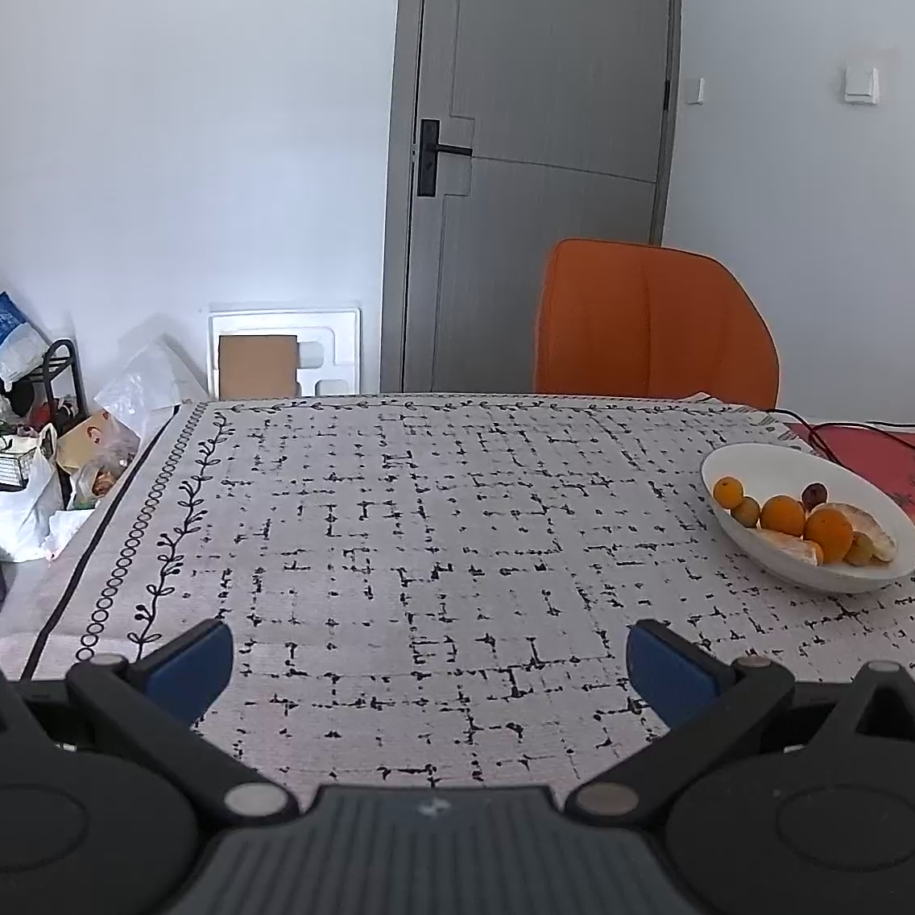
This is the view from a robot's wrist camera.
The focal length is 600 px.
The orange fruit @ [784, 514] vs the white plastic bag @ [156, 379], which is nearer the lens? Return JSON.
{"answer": "orange fruit"}
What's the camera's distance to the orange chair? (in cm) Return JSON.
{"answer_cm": 89.6}
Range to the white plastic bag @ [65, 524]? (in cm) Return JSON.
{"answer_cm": 135.0}
